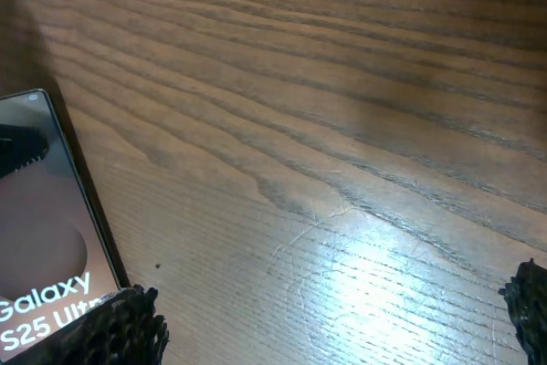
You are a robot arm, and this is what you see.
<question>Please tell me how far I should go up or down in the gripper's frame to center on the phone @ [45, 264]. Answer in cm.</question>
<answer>down by 8</answer>
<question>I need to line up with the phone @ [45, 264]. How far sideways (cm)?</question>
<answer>left by 18</answer>
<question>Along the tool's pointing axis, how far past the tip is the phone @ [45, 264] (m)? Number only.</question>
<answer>0.11</answer>
